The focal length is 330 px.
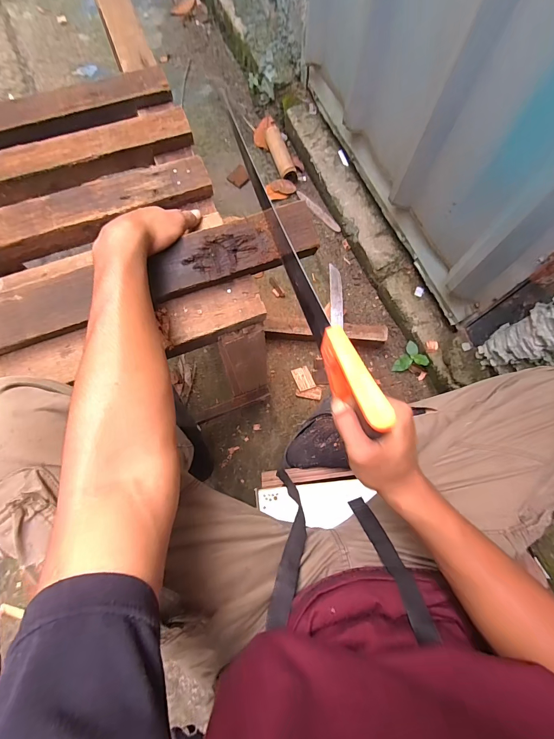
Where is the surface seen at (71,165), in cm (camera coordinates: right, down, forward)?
(-29.5, -29.3, 48.0)

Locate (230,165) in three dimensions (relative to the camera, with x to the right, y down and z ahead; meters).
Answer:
(-0.144, -0.628, 1.029)

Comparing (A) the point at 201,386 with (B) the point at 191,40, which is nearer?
(A) the point at 201,386

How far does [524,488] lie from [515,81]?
0.57 metres

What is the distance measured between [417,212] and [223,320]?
58.4cm

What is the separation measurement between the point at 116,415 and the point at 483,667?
1.148 ft

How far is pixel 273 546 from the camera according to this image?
38.9 centimetres

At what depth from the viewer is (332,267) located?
860 millimetres

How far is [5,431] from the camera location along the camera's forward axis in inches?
9.87

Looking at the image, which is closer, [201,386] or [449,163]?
[449,163]

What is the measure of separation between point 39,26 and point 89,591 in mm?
1883

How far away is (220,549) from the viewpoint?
352mm

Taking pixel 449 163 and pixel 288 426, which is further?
pixel 288 426

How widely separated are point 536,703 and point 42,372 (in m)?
0.52

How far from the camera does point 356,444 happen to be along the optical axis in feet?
0.98

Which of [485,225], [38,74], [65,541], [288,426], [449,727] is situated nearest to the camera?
[65,541]

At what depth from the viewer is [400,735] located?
0.733 feet

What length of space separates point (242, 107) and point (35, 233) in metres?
1.02

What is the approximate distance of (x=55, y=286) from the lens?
36.7cm

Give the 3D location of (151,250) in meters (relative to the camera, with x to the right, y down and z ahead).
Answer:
(-0.134, -0.127, 0.358)

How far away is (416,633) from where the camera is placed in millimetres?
319

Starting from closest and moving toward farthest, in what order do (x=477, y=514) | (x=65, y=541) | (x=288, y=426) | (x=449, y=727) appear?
(x=65, y=541) < (x=449, y=727) < (x=477, y=514) < (x=288, y=426)

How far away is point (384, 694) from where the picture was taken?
9.93 inches
